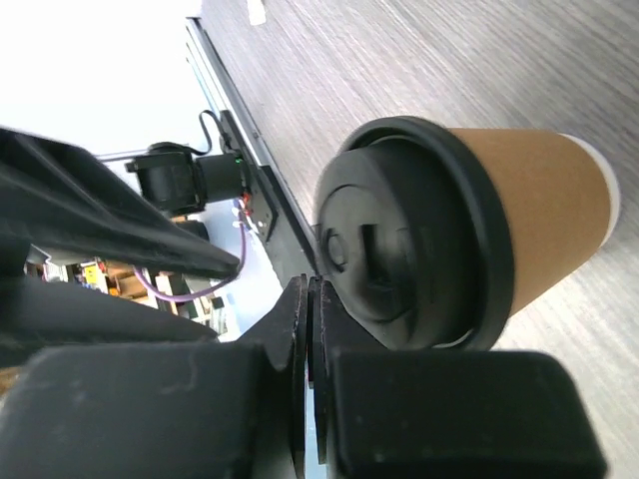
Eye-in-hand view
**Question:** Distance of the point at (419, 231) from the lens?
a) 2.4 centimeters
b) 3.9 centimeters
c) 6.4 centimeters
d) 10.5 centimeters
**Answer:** d) 10.5 centimeters

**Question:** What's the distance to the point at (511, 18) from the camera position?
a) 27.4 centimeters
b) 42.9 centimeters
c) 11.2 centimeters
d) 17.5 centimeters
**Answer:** d) 17.5 centimeters

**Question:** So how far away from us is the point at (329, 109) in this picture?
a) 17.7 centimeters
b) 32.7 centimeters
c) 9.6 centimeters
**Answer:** b) 32.7 centimeters

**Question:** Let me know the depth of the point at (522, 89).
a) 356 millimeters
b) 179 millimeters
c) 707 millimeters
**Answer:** b) 179 millimeters

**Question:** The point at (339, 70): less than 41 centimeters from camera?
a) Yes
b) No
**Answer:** a) Yes

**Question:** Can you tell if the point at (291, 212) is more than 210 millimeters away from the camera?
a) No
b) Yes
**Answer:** b) Yes

